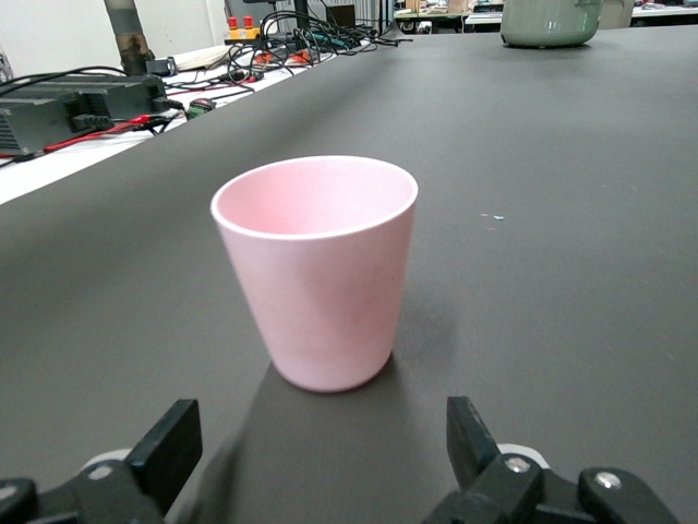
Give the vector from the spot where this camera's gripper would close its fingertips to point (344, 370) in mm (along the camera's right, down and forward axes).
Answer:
(7, -20, 7)

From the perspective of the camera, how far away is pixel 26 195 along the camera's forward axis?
398 millimetres

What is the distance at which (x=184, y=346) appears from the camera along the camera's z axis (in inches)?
8.23

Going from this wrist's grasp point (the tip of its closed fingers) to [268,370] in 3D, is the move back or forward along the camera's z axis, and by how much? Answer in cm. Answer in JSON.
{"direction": "forward", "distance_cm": 3.0}

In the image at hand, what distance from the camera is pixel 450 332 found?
0.208m

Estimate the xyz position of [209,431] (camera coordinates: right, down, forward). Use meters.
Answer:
(-0.057, 0.065, 0.167)

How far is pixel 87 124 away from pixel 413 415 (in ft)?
1.990

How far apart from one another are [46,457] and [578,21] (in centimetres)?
130.2

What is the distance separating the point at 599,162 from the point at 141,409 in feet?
1.368

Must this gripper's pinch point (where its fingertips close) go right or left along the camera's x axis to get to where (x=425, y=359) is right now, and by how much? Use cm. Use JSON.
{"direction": "right", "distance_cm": 4.4}

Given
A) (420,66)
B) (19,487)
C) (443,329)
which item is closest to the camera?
(19,487)

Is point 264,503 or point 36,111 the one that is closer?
point 264,503

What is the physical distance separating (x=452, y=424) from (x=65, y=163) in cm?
53.1

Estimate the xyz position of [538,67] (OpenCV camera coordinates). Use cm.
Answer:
(38.0, -40.8, 85.8)

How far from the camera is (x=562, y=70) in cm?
81.7

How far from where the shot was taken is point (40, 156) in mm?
519

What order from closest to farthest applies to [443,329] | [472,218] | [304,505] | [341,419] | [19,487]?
[19,487] < [304,505] < [341,419] < [443,329] < [472,218]

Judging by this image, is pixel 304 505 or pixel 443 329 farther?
pixel 443 329

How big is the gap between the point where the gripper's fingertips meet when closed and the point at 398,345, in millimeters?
56

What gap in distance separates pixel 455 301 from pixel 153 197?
0.290 m

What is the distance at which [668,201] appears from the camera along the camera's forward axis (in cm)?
31.6

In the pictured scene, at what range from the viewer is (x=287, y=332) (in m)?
0.159

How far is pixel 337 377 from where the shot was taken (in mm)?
173

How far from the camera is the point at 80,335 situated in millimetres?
221

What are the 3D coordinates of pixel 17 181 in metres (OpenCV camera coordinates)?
(-0.351, -0.089, 0.440)

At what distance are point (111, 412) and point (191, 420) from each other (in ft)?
0.193

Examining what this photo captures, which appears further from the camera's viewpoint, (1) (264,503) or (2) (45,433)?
(2) (45,433)
